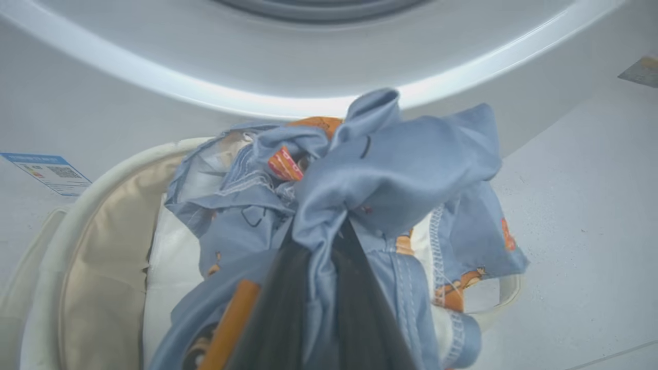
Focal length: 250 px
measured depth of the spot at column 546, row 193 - 23.8 inches.
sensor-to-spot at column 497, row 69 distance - 7.5 inches.
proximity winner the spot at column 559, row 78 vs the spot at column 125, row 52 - The spot at column 125, row 52.
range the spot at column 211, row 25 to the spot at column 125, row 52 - 2.6 inches.
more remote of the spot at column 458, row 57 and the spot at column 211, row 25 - The spot at column 458, row 57.
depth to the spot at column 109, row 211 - 8.2 inches.
